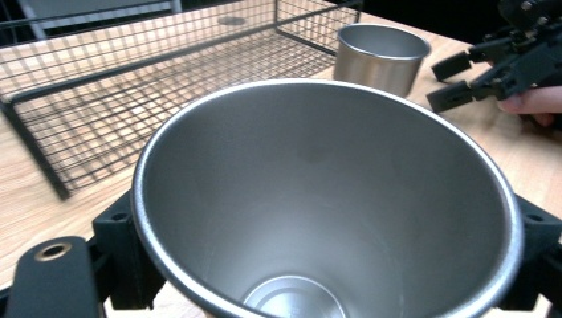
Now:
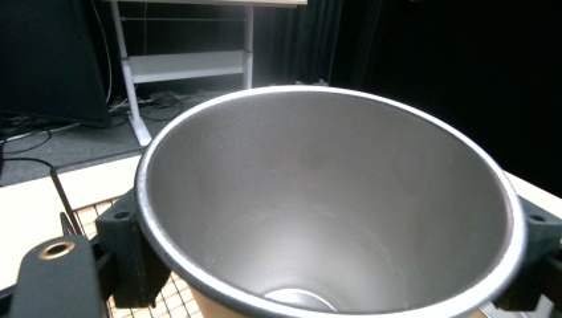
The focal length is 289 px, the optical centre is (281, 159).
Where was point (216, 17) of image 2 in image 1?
out of view
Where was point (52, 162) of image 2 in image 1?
out of view
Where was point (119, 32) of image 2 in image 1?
out of view
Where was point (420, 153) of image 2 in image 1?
moved
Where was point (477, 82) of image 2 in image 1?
out of view
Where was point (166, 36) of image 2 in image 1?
out of view
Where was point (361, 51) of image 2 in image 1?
out of view
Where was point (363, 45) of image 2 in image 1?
out of view
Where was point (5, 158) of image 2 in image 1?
out of view
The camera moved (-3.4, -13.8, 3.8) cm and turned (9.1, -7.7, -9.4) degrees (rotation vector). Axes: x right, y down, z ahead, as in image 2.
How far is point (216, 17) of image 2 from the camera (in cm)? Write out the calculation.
In image 1: out of view, so can't triangulate
Depth: about 197.1 cm
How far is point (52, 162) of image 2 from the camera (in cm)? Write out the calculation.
In image 1: out of view, so can't triangulate
Depth: about 132.1 cm
